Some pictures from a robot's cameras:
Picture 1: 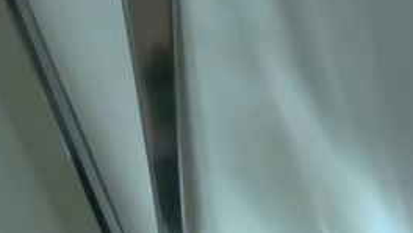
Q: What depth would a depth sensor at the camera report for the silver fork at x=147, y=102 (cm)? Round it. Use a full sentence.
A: From the look of it, the silver fork at x=147, y=102 is 15 cm from the camera.
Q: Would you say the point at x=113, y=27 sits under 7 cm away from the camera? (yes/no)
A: no
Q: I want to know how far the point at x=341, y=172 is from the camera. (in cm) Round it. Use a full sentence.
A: Measured from the camera, the point at x=341, y=172 is 16 cm away.
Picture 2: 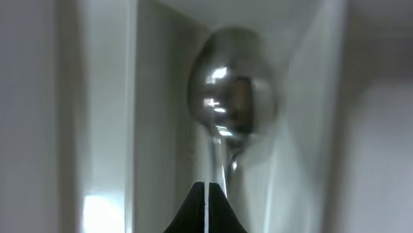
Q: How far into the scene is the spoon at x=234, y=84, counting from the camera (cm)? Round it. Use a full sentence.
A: Looking through the camera, the spoon at x=234, y=84 is about 15 cm away.
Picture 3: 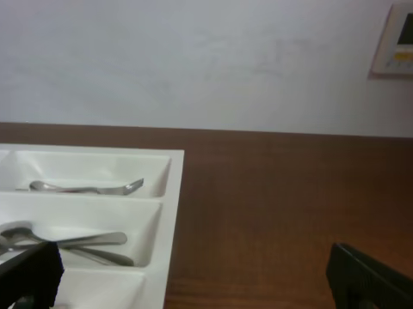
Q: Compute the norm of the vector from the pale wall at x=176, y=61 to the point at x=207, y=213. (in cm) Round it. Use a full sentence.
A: From the pale wall at x=176, y=61 to the point at x=207, y=213 it is 33 cm.
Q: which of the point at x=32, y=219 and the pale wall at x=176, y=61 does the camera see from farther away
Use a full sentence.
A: Of the point at x=32, y=219 and the pale wall at x=176, y=61, the more distant from the viewpoint is the pale wall at x=176, y=61.
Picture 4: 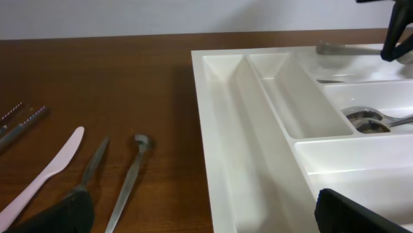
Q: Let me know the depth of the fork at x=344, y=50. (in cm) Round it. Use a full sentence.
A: The distance from the camera to the fork at x=344, y=50 is 40 cm.
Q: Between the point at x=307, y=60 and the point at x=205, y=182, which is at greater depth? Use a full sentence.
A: Of the point at x=307, y=60 and the point at x=205, y=182, the camera is farther from the point at x=307, y=60.
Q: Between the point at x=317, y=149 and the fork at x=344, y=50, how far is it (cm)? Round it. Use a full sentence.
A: The distance of the fork at x=344, y=50 from the point at x=317, y=149 is about 23 cm.
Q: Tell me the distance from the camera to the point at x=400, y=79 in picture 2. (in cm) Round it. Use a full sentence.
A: From the lens, the point at x=400, y=79 in picture 2 is about 14 cm away.
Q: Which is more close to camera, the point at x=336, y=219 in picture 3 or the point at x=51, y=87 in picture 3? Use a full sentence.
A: Of the point at x=336, y=219 in picture 3 and the point at x=51, y=87 in picture 3, the lower depth value goes to the point at x=336, y=219 in picture 3.
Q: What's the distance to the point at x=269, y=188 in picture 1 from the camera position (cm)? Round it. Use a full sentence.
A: The z-distance from the camera to the point at x=269, y=188 in picture 1 is 16 cm.
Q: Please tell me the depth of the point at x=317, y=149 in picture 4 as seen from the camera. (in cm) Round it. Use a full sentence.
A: Along the camera's viewing axis, the point at x=317, y=149 in picture 4 is 26 cm out.
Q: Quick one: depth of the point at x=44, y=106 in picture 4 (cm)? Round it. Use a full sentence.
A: The distance from the camera to the point at x=44, y=106 in picture 4 comes out to 37 cm.
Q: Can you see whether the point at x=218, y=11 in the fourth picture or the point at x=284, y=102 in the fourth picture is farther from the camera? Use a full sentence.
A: When the point at x=218, y=11 in the fourth picture and the point at x=284, y=102 in the fourth picture are compared by camera distance, the farther is the point at x=218, y=11 in the fourth picture.
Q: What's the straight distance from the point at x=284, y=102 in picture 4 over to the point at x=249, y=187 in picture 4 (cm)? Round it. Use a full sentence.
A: The distance separating the point at x=284, y=102 in picture 4 and the point at x=249, y=187 in picture 4 is roughly 18 cm.
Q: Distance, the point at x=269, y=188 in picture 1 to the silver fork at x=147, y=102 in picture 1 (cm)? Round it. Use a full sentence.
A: Taking depth into account, the point at x=269, y=188 in picture 1 and the silver fork at x=147, y=102 in picture 1 are 5 cm apart.
